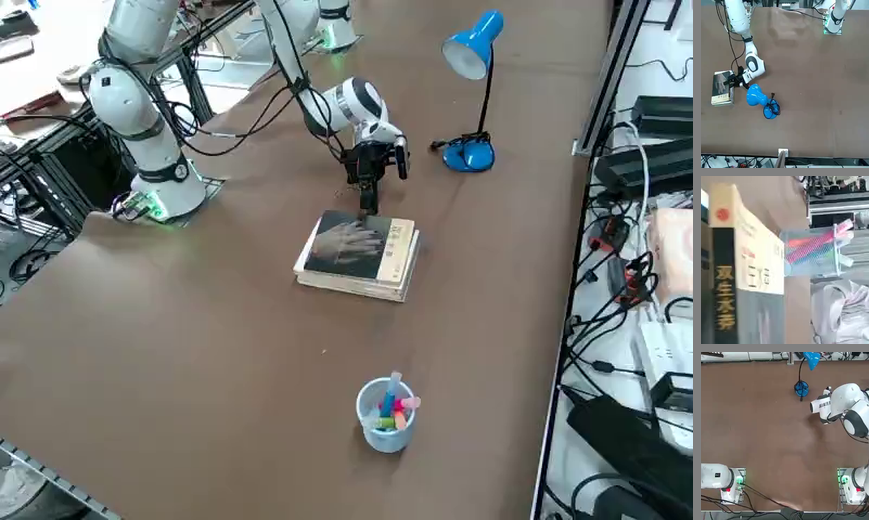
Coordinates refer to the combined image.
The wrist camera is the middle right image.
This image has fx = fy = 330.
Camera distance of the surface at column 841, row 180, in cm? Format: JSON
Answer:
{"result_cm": 512.7}
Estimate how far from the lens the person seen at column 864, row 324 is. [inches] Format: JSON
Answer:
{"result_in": 51.1}
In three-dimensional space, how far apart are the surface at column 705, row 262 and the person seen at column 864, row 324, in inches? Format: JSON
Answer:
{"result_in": 47.1}
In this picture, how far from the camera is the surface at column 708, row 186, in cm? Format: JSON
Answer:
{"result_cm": 30.8}
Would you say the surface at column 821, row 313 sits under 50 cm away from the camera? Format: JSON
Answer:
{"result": false}
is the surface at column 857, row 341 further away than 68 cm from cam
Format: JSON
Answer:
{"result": true}
